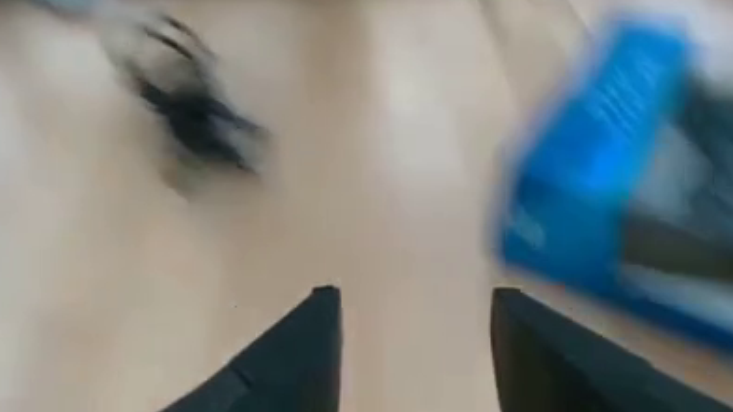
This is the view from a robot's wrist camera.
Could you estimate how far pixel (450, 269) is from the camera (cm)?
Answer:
32.5 centimetres
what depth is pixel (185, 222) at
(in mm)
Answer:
357 millimetres
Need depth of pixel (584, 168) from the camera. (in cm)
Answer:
27.8 centimetres
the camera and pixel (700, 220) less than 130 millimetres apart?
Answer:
nope
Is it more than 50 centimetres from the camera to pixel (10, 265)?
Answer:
nope
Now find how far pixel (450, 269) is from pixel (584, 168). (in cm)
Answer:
8.8 centimetres
